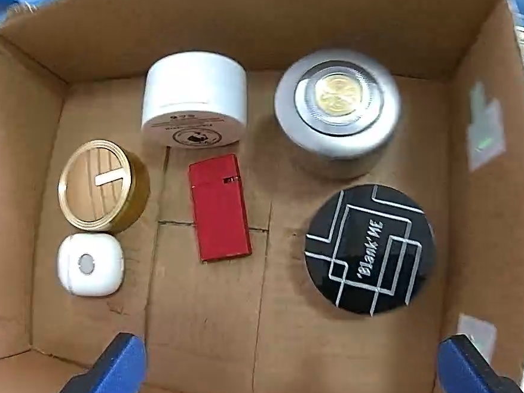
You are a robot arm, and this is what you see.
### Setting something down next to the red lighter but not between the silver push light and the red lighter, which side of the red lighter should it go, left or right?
Left

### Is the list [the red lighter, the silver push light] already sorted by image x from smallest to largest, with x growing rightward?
Yes

